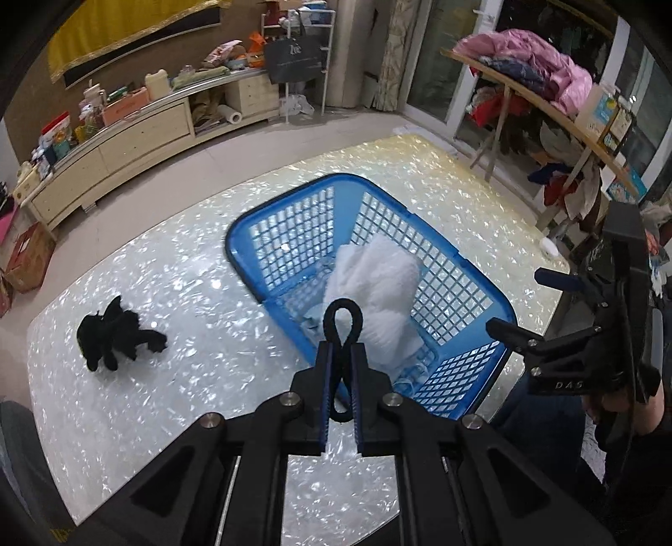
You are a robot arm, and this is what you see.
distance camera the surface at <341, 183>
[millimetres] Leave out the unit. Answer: 283
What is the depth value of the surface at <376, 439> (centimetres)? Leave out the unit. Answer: 6.4
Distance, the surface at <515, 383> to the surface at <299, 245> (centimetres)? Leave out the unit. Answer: 36.4
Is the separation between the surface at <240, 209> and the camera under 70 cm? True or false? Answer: True.
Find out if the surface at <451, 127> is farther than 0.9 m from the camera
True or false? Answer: True.
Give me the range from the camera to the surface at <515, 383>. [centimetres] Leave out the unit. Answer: 29.2
